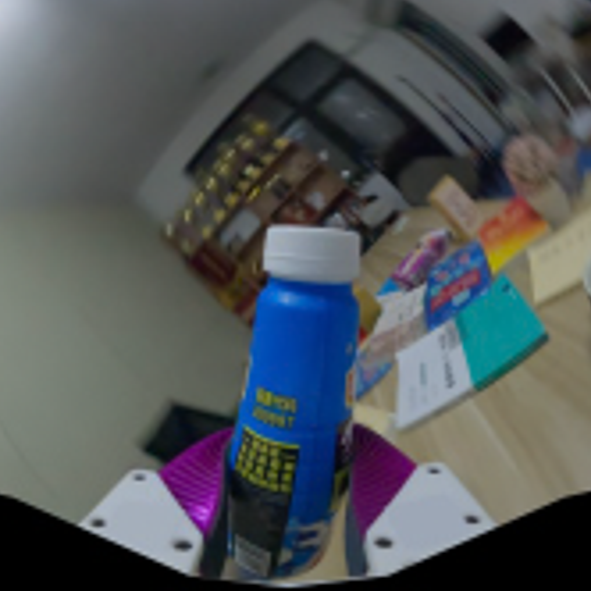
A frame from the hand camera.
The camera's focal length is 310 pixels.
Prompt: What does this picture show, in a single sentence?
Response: A gripper with purple fingers is holding a blue, white-capped bottle in a room with a cluttered wooden surface and a full shelf behind it.

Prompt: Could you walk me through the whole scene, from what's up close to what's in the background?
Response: Up close, a gripper with purple ridged fingers and white mounting plates holds a blue bottle with a white cap. To the right, a light wooden surface holds an assortment of colourful packages and a white and teal item. Behind them are a shelf filled with various items, dark window-like panels and a plain pale wall, all tilted and rather blurry.

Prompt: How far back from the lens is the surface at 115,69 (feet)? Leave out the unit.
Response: 5.2

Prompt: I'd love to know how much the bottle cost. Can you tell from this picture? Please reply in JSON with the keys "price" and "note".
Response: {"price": null, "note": "The photo doesn't show what the bottle cost, so I can't tell."}

